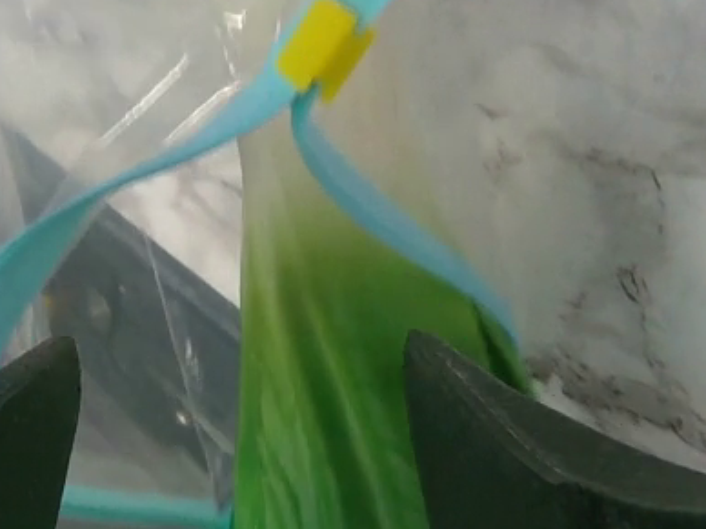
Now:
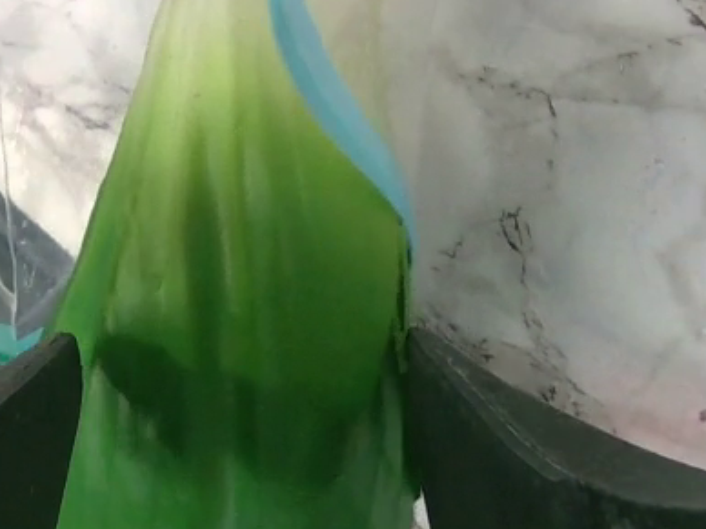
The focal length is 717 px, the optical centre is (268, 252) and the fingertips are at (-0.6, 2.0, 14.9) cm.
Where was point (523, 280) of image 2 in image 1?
[643, 327]
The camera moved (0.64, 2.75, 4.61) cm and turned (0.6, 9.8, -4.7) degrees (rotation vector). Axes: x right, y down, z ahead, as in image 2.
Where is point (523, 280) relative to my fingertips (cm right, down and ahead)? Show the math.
In image 1: (643, 327)
Lens distortion: small
Without the rotation = (643, 327) rotated by (-0.6, -9.8, 4.7) degrees = (492, 353)
Disparity in y = 353 − 280 = 73 px
Pixels from centre = 353 − 252 = 101 px
Depth = (focal length × move down − pixels from centre × move ahead) / disparity = (717 × 2.75 − 101 × 4.61) / 73 = (1971.75 − 465.61) / 73 = 1506.14 / 73 = 20.6 cm
Right of the camera = (x − centre x) × depth / focal length = (523 − 268) × 20.6 / 717 = 7.3 cm
Down from the camera = (y − centre y) × depth / focal length = (280 − 252) × 20.6 / 717 = 0.8 cm
From the fingertips = (right, down, depth) − fingertips = (7.3, 0.8, 20.6) − (-0.6, 2.0, 14.9) = (7.9, -1.2, 5.7) cm
Is that point where the fingertips would close? no
